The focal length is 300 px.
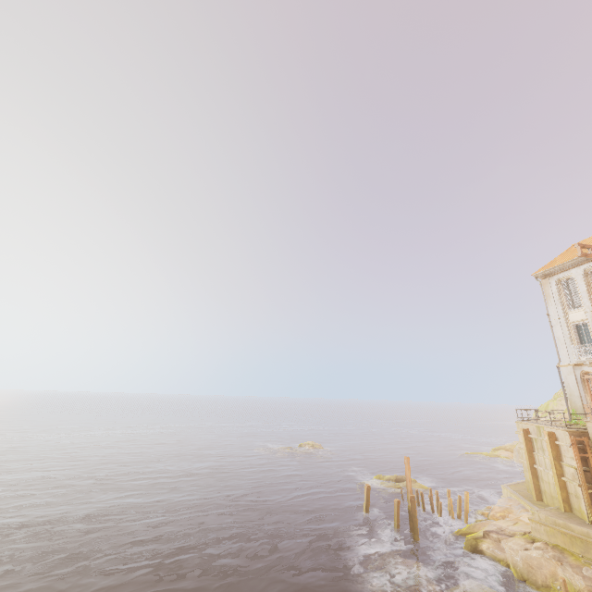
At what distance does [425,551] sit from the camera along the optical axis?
2155 centimetres

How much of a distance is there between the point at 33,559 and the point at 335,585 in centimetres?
1927

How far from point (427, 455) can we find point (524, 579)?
46.4 meters

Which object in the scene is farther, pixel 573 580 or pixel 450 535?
pixel 450 535

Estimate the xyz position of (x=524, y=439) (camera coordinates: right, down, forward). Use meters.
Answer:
(18.63, 11.75, 24.19)

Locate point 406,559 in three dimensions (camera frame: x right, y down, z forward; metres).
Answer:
(7.27, 17.31, 19.47)

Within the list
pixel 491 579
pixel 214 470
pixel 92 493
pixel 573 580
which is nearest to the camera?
pixel 573 580

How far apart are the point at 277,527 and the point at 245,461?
85.9ft

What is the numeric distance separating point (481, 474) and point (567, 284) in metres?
33.9

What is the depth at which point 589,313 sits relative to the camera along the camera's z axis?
23500 mm

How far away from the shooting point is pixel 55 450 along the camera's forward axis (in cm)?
5197

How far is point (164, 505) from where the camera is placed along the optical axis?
28.7 meters

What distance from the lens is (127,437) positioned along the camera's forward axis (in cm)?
6844

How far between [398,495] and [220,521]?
18.5 metres

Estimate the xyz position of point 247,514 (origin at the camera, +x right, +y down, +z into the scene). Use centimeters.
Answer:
(-445, 2005, 2712)

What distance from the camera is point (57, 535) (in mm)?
22281

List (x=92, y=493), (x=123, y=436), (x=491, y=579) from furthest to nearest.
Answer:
(x=123, y=436), (x=92, y=493), (x=491, y=579)

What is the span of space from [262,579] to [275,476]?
76.9 feet

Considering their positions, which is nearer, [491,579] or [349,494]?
[491,579]

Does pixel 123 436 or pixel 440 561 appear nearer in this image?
pixel 440 561

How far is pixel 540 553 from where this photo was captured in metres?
17.1

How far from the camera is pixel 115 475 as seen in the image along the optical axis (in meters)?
38.0

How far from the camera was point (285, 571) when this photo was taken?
61.1 ft
